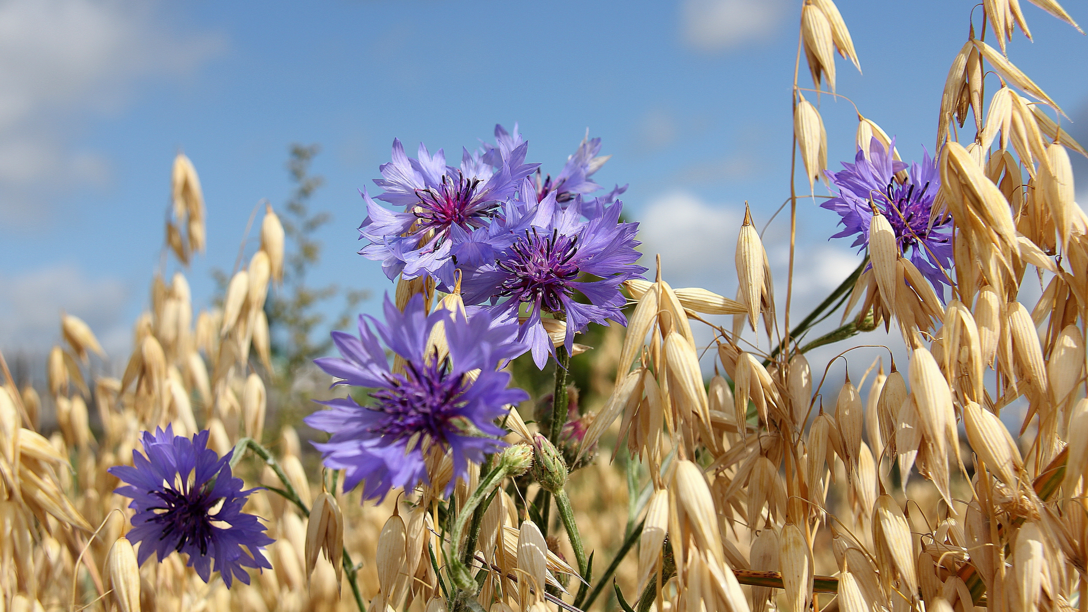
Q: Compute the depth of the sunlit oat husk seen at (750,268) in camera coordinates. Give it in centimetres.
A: 16.1 centimetres.
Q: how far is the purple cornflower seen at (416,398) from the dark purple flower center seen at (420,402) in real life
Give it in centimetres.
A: 0.1 centimetres.
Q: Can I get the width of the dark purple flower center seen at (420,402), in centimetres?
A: 1.8 centimetres.
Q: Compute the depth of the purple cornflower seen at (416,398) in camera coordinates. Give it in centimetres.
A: 13.5 centimetres.
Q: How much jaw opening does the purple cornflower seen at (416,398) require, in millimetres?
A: 39 millimetres.
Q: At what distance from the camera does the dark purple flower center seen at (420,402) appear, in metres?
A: 0.136 metres.
